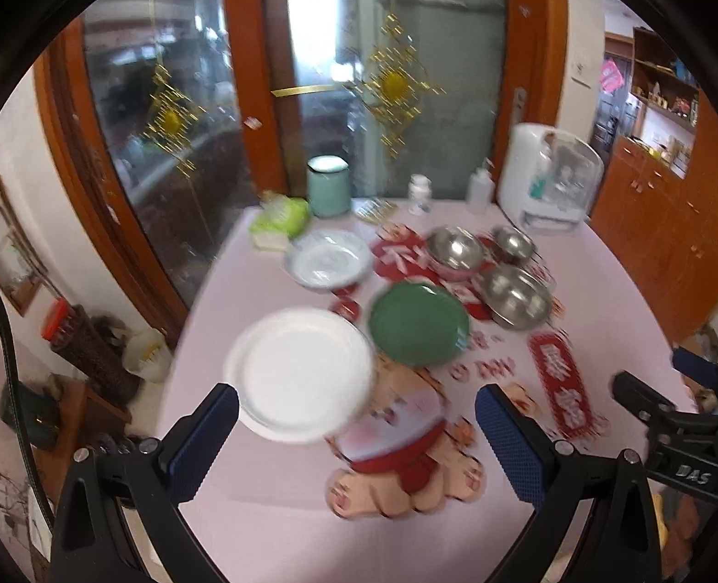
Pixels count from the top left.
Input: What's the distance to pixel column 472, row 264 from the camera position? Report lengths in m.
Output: It's 0.518 m away.
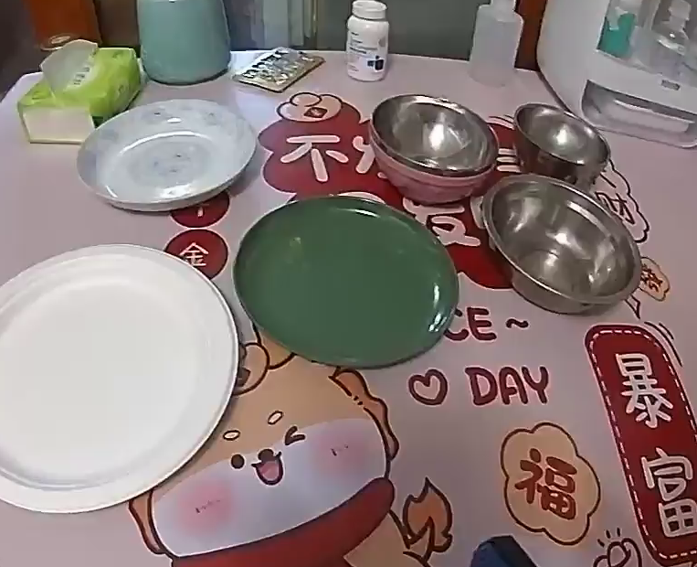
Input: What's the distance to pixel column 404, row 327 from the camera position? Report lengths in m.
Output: It's 0.431 m away.
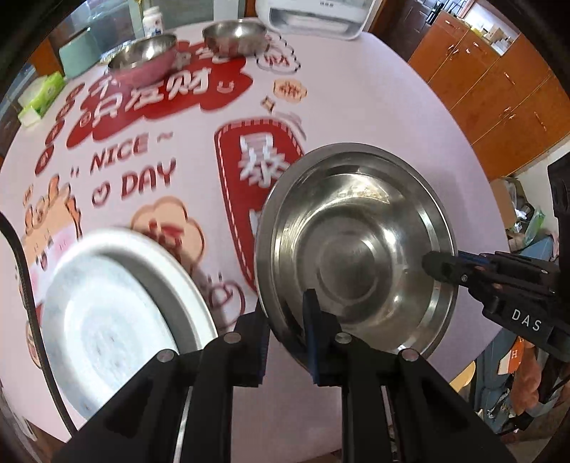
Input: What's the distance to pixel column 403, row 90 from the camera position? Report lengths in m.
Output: It's 0.331 m away.
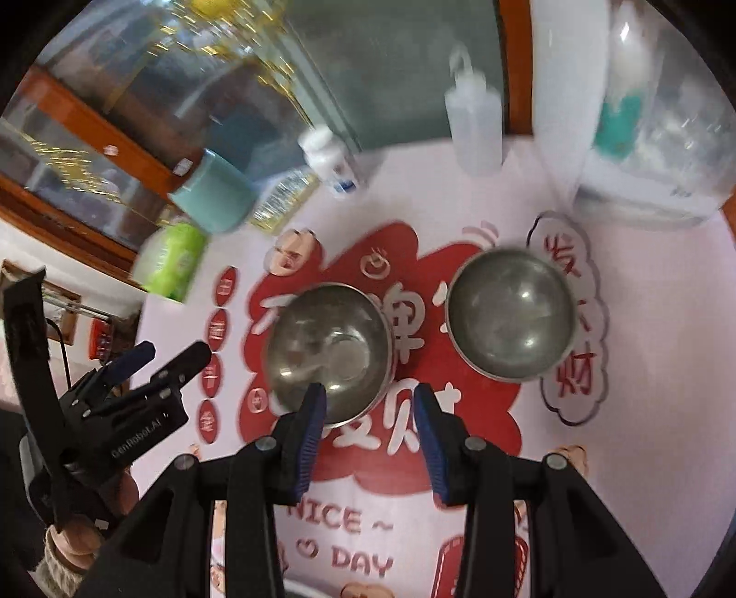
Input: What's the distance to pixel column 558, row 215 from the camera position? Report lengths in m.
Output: It's 0.252 m away.
